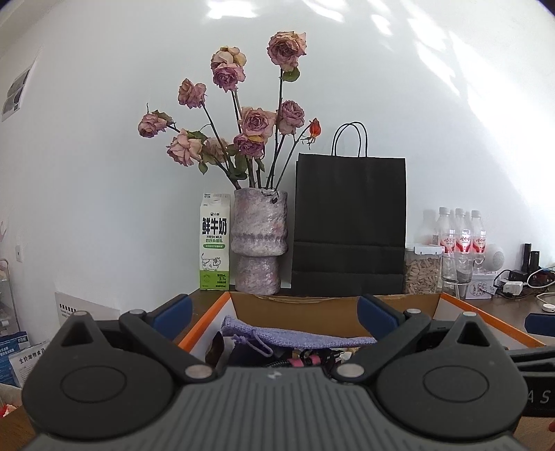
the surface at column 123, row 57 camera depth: 70 centimeters
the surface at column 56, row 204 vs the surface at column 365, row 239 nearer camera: the surface at column 365, row 239
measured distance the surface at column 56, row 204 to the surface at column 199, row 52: 80 centimeters
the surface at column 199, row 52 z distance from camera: 67 centimeters
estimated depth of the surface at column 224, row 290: 60 centimeters
